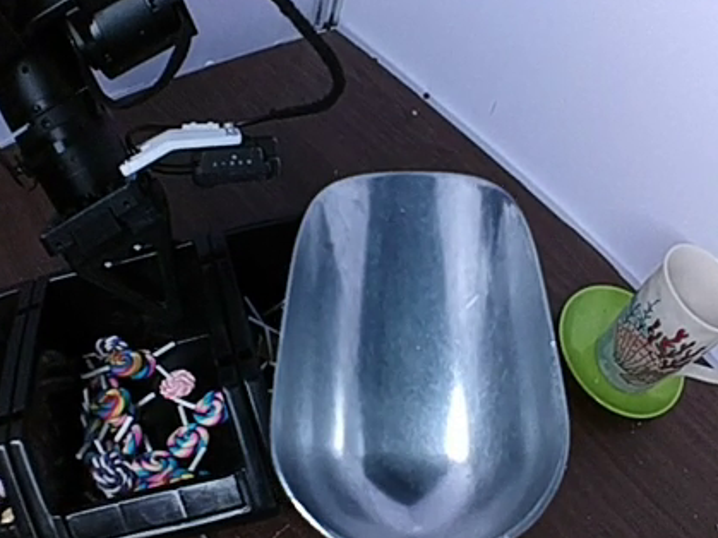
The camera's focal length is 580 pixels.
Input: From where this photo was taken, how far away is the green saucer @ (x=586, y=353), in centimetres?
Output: 53.6 centimetres.
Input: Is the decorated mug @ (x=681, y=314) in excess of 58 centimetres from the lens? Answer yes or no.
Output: No.
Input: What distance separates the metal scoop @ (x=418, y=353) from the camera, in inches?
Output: 5.4 inches.
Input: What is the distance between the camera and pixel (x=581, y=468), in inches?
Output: 18.4 inches.
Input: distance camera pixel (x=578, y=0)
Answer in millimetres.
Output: 535 millimetres.
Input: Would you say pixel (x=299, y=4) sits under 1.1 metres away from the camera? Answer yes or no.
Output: Yes.
